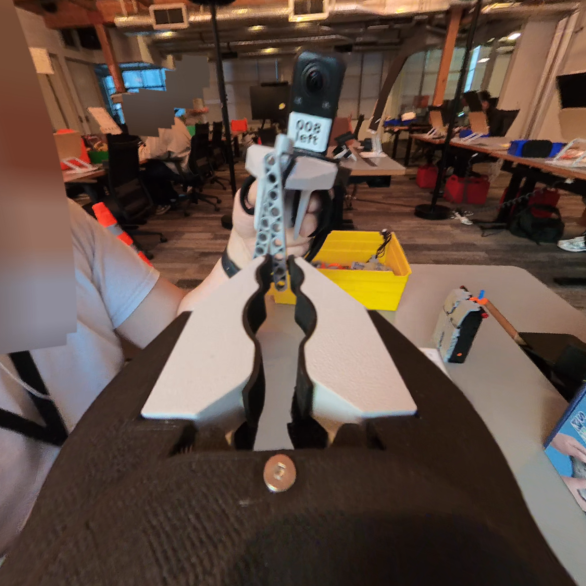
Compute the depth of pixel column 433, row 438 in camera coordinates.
0.062m.
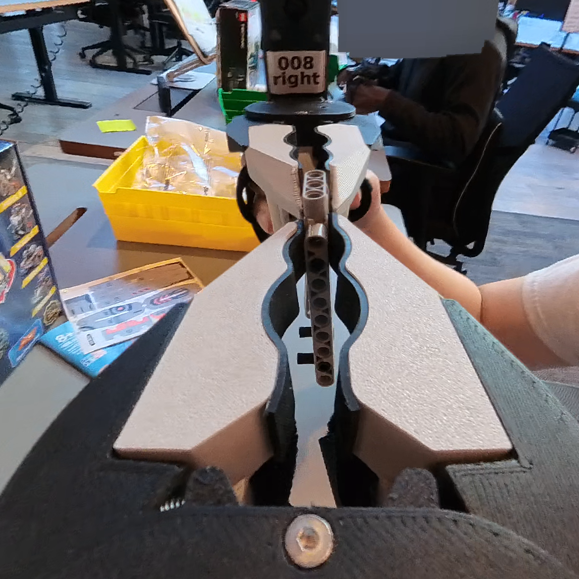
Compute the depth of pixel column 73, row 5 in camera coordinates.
2.676m.
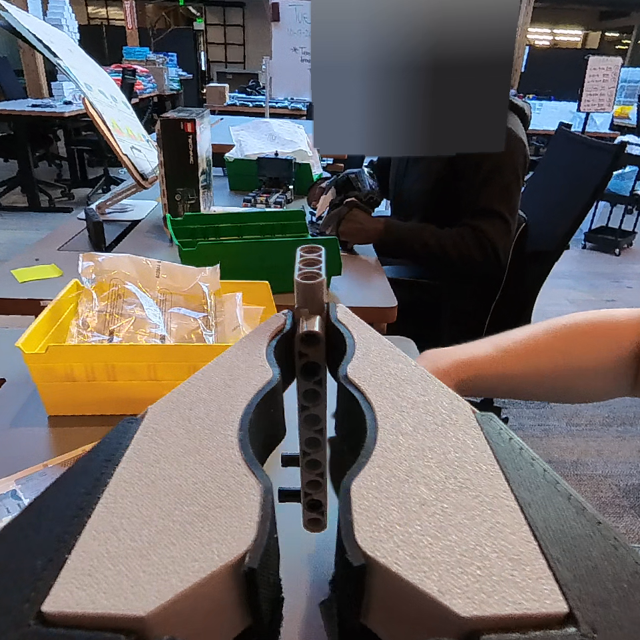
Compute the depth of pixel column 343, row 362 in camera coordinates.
0.110m.
